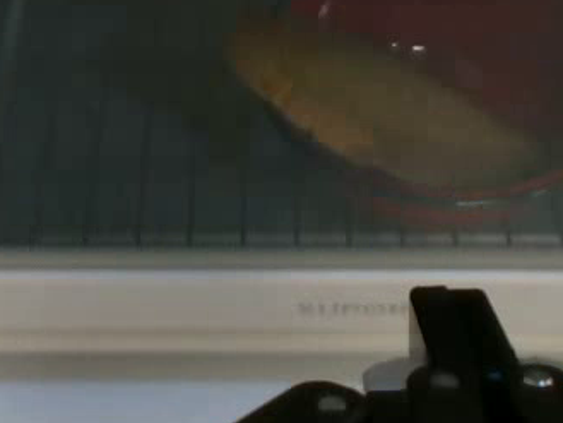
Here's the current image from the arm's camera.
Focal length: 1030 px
Please determine how far apart point x=14, y=418 and point x=36, y=393 are. Answer in centimetres. Number only.
Answer:
1.5
Depth estimate for point x=36, y=393, please. Answer in centimetres. Number only.
Answer:
46.7
At what distance from the camera does point x=14, y=418 appear? Answer in centimetres. Number only.
Answer:
45.9
Point x=33, y=417 — depth? Answer in centimetres. Number only.
Answer:
45.9
Measure point x=36, y=377 to point x=33, y=417, straight line. Answer in centimetres. Number only.
Answer:
2.0
Guess how far point x=190, y=389 is from the lens. Answer in centimetres. Number only.
Answer:
46.6
Give the depth of point x=36, y=377 relative to the camera. Answer in centimetres. Number only.
Answer:
47.2
